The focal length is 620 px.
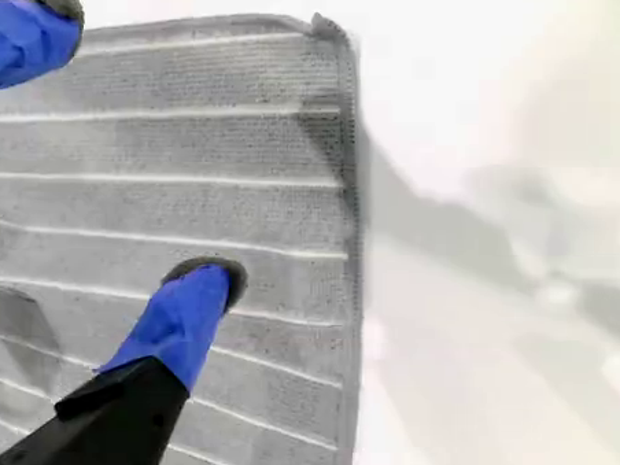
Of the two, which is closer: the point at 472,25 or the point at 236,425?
the point at 472,25

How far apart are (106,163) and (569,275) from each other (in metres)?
0.162

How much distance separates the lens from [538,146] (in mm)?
173

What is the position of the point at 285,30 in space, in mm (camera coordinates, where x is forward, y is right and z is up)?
(190, -7, 62)

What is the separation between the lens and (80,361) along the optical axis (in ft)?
0.858

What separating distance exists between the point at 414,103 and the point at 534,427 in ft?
0.349

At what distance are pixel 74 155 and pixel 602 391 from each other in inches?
7.72

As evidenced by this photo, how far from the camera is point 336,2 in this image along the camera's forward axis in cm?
18.3

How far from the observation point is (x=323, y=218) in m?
0.205

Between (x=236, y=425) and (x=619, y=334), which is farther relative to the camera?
(x=236, y=425)

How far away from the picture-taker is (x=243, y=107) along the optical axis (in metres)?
0.203

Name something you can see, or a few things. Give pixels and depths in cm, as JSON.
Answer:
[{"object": "towel", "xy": [233, 198], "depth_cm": 21.5}]

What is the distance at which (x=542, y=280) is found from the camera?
184mm

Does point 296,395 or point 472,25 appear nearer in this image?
point 472,25

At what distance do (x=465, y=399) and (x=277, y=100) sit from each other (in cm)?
11.4

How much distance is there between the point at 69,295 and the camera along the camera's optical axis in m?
0.253

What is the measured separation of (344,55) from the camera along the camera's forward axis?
0.187 metres

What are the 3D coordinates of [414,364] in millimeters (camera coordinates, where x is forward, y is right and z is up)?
(211, 35, -44)
